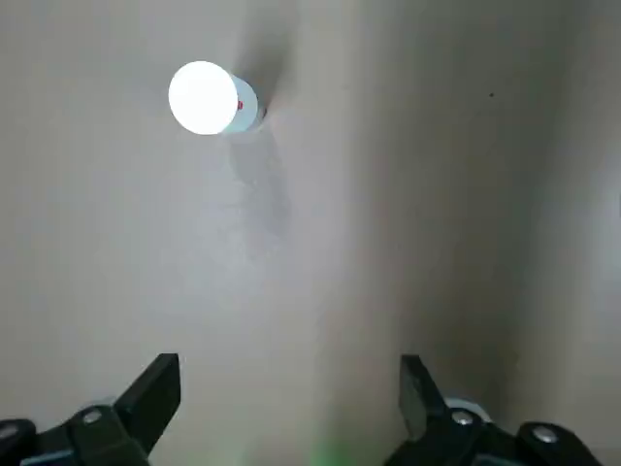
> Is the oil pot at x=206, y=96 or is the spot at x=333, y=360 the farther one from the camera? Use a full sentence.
Depth comparison of the oil pot at x=206, y=96 and the spot at x=333, y=360: the farther is the spot at x=333, y=360.
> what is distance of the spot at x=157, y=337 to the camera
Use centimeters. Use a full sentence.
The estimated depth of the spot at x=157, y=337 from the camera is 58.3 cm.
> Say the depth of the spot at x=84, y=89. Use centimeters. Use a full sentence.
The estimated depth of the spot at x=84, y=89 from the camera is 48.2 cm.
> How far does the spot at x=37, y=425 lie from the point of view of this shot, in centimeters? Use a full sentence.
From the viewpoint of this photo, the spot at x=37, y=425 is 62.9 cm away.
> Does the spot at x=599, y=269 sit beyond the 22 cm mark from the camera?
yes
